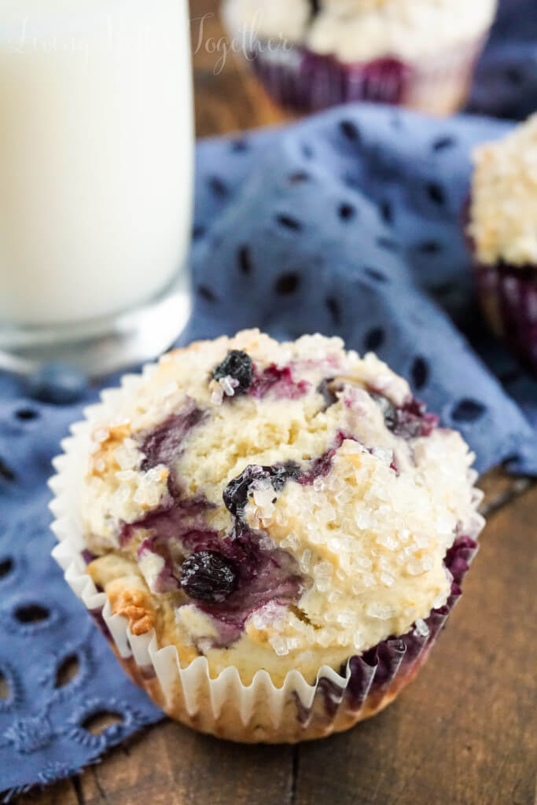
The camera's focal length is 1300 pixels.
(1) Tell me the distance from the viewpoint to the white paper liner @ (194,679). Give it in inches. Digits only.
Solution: 8.1
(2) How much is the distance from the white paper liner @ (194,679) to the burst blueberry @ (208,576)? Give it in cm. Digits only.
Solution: 1.8
